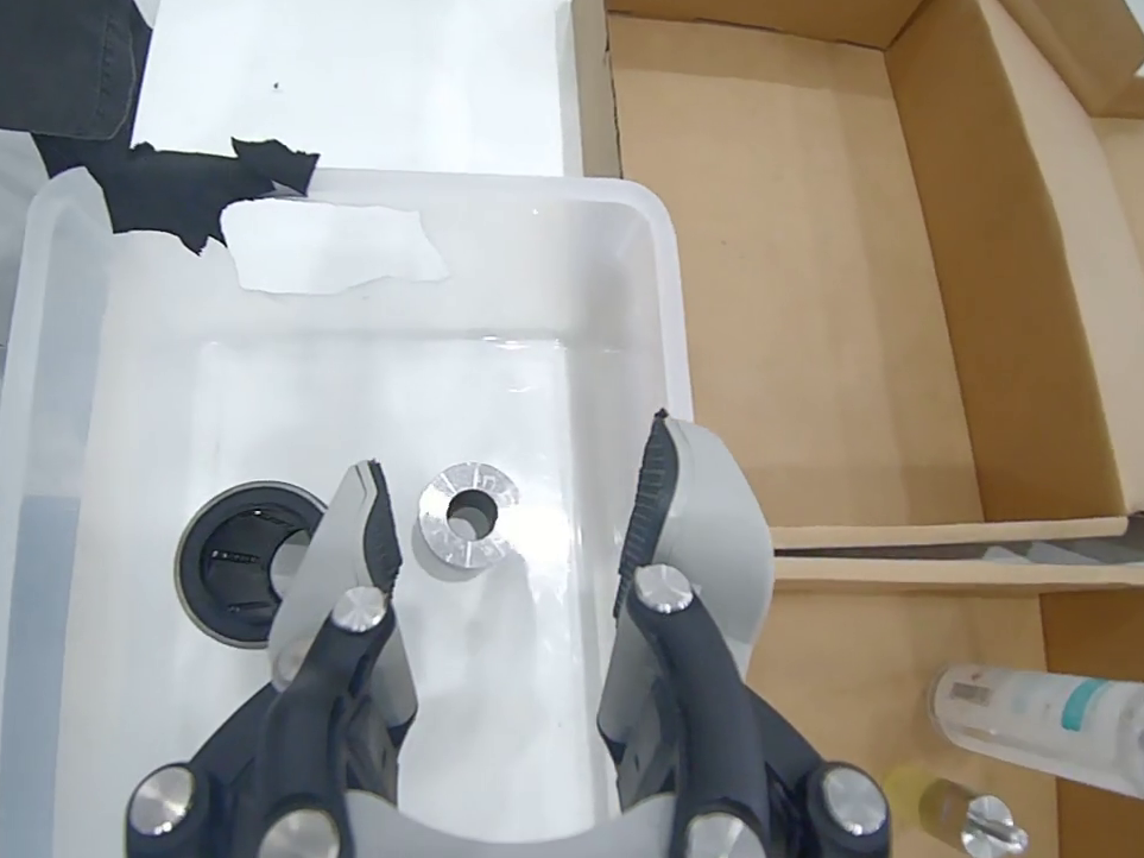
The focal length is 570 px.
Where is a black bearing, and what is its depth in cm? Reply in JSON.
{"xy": [233, 562], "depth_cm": 19.9}
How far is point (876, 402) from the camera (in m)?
0.292
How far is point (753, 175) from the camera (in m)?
0.312
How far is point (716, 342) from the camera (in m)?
0.287
